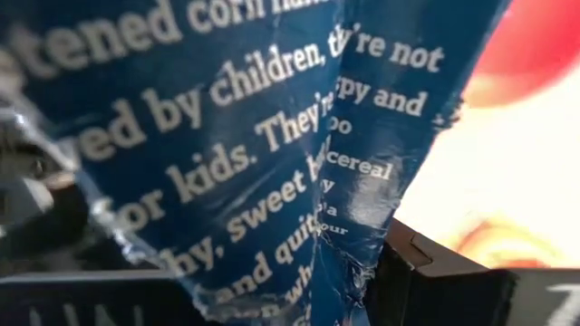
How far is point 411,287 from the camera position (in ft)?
0.202

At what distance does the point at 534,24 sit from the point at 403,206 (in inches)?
9.40

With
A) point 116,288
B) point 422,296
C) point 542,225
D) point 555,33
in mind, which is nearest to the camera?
point 116,288

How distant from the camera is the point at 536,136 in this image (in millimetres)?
319

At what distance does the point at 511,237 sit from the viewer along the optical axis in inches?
13.80

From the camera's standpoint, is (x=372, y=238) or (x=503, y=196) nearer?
(x=372, y=238)

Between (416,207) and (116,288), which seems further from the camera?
(416,207)

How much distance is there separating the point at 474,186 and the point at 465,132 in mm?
68

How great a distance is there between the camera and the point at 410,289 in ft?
0.203

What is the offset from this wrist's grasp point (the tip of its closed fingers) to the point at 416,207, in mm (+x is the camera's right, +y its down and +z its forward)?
(156, 40, 277)

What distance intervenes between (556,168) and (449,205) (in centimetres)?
11.4

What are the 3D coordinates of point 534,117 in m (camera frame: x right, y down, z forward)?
(0.265, -0.050, 0.316)

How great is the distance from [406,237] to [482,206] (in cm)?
35.1

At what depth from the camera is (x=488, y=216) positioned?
0.355m

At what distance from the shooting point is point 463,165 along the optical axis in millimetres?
353

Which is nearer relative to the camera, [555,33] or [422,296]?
[422,296]

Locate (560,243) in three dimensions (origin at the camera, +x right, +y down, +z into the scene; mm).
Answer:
(308, 91, 332)

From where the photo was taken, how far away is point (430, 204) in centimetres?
37.9

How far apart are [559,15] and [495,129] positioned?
117 millimetres

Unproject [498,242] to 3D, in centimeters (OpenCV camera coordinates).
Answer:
(25.5, 9.7, 35.7)

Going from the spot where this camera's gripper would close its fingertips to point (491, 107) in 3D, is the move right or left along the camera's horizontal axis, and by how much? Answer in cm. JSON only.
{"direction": "right", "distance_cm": 20.4}

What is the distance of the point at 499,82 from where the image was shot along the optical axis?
30.6 centimetres

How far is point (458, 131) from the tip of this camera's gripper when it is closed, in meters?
0.308

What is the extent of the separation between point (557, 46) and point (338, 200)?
34.0 cm

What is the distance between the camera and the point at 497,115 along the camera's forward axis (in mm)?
329

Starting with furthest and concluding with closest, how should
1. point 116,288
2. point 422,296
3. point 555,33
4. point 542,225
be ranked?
point 542,225 > point 555,33 > point 422,296 > point 116,288

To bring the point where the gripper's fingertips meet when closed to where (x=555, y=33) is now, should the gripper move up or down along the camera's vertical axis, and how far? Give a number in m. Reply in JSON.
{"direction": "up", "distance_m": 0.142}
